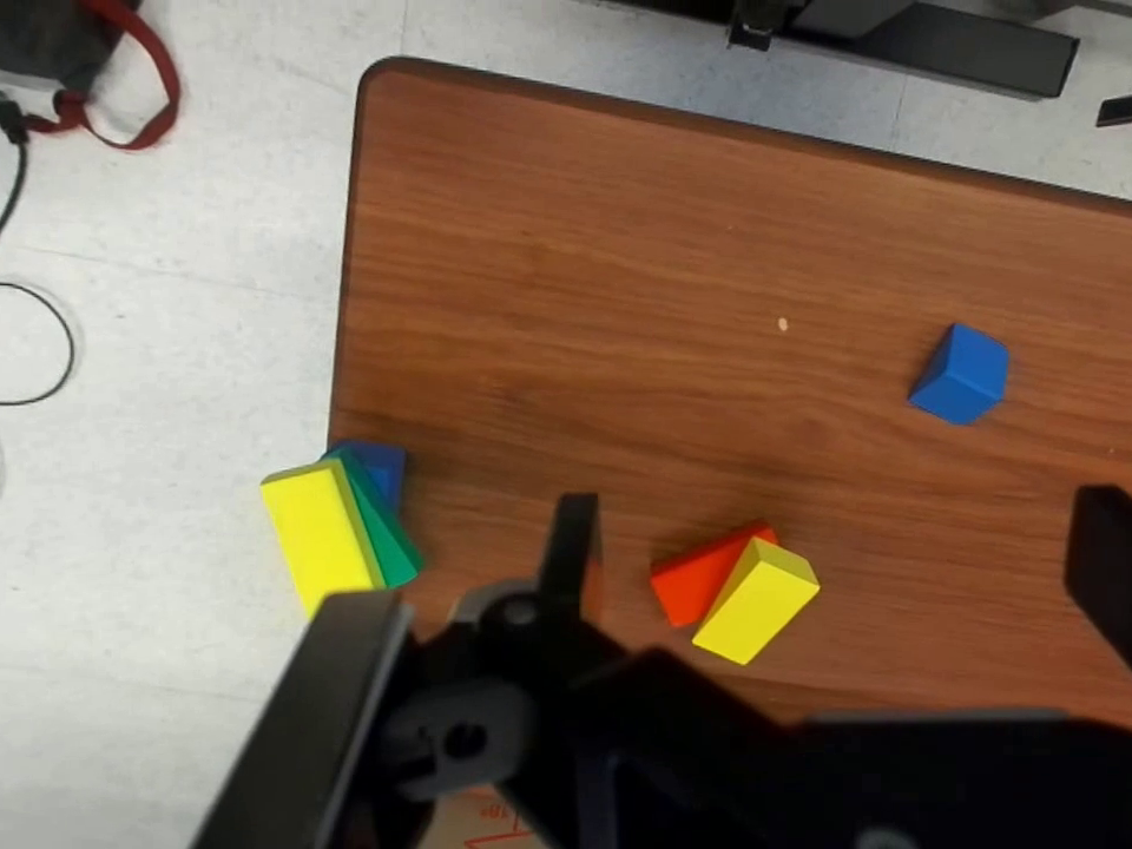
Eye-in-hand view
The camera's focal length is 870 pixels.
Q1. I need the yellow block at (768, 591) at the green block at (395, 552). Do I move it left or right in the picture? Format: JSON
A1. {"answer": "left"}

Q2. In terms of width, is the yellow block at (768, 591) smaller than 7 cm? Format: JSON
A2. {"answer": true}

